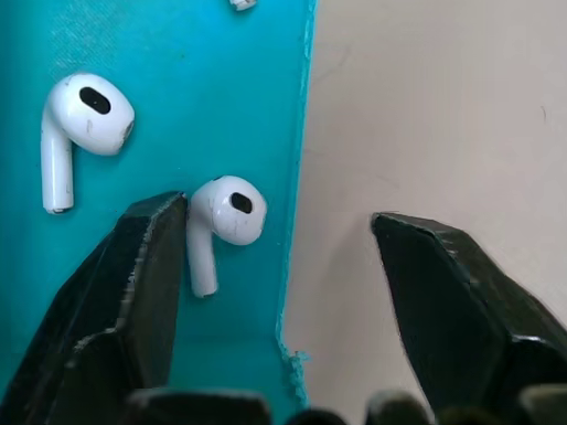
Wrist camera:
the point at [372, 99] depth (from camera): 11.0 centimeters
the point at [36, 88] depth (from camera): 9.2 centimeters
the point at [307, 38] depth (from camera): 10.4 centimeters
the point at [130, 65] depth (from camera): 9.6 centimeters
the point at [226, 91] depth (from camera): 10.2 centimeters
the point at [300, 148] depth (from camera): 10.7 centimeters
